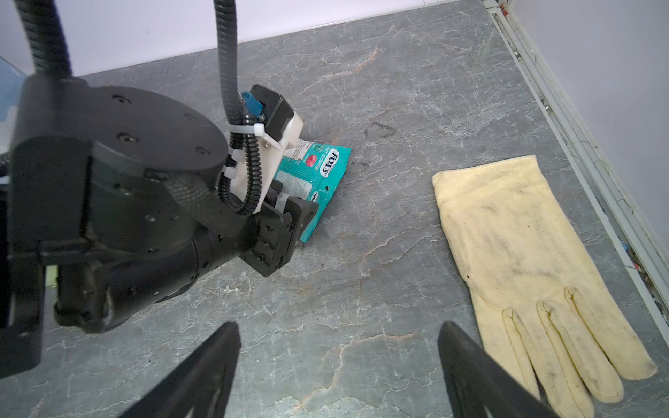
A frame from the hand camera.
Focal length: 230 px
**Do you know how far the fingertips are from the cream glove seen at (524, 253)? Use cm.**
26.0 cm

